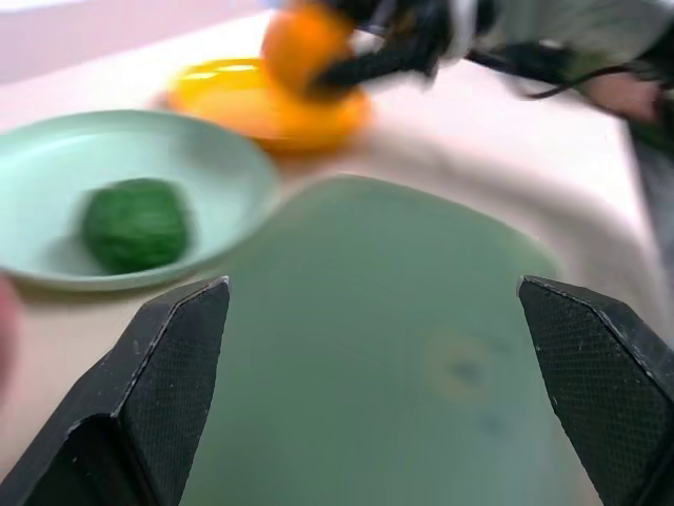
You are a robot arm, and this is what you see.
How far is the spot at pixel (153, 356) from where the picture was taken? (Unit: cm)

6.4 cm

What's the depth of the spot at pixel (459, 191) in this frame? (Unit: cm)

36.3 cm

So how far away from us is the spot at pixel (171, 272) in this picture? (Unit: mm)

237 mm

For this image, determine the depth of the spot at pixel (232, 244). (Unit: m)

0.263 m

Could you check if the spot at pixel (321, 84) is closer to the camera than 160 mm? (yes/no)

no

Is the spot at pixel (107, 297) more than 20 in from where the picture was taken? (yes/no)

no

